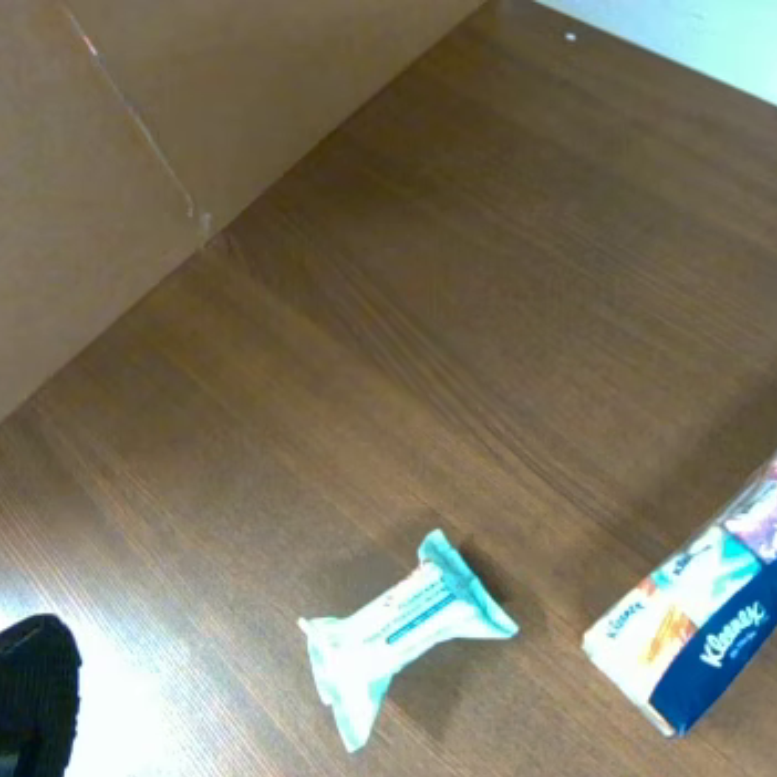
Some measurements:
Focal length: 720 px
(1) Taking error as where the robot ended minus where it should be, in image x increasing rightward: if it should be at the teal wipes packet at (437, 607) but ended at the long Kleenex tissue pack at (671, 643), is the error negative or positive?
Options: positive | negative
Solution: positive
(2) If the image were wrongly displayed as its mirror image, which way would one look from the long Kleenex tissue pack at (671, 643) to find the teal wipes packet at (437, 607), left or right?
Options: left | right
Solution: right
